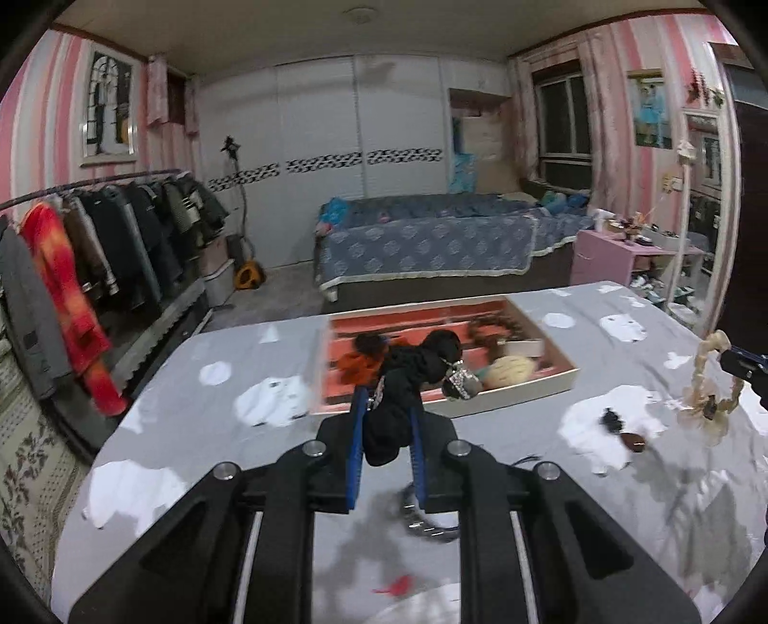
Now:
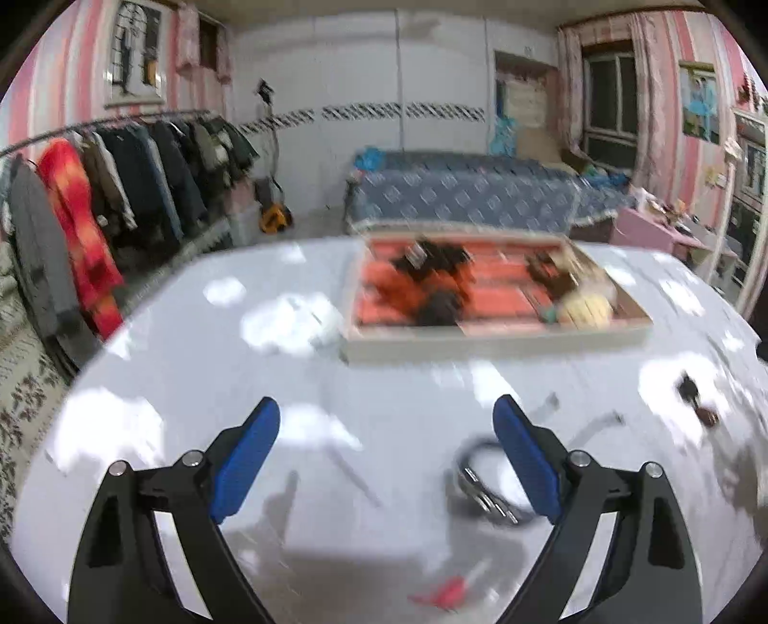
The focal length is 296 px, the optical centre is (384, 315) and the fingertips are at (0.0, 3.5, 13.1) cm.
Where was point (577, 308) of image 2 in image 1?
[500, 372]
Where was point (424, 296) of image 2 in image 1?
[378, 372]
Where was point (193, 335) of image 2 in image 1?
[194, 412]
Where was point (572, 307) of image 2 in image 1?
[496, 371]
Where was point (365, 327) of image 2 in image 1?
[330, 403]
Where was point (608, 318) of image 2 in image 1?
[529, 376]
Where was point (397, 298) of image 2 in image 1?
[356, 375]
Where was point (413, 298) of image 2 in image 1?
[369, 374]
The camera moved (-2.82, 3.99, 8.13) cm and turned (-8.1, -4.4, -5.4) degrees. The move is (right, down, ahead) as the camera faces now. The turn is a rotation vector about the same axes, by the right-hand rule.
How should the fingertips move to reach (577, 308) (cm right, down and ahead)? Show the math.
In image 1: (500, 372)
Lens distortion: too large to triangulate
Estimated depth ≈ 24.2 cm
Right of the camera ≈ 18.6 cm
Down from the camera ≈ -0.6 cm
Offset = (right, down, depth) - fingertips = (18.6, -0.6, 24.2) - (0.0, 3.5, 13.1) = (18.6, -4.1, 11.1) cm
Is that point where the fingertips would close? no
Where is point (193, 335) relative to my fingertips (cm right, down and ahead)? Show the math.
In image 1: (194, 412)
Lens distortion: too large to triangulate
Estimated depth ≈ 28.7 cm
Right of the camera ≈ -21.9 cm
Down from the camera ≈ 2.3 cm
Offset = (right, down, depth) - fingertips = (-21.9, 2.3, 28.7) - (0.0, 3.5, 13.1) = (-21.9, -1.2, 15.6) cm
Is that point where the fingertips would close? no
